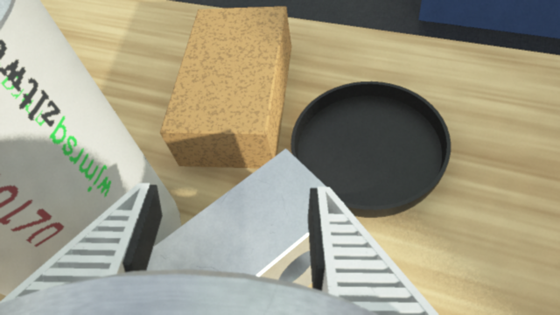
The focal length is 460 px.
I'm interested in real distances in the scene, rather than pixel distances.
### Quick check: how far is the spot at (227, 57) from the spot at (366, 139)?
~7.3 centimeters

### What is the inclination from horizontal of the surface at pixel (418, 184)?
~0°

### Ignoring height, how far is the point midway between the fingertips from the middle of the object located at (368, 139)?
~7.1 centimeters

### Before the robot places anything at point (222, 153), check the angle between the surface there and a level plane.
~90°

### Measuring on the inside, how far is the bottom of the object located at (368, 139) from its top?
~0.7 centimeters

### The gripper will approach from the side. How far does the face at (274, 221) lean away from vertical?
~90°

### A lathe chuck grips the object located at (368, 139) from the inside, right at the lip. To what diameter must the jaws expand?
~6.3 centimeters

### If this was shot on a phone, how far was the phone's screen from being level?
~34°

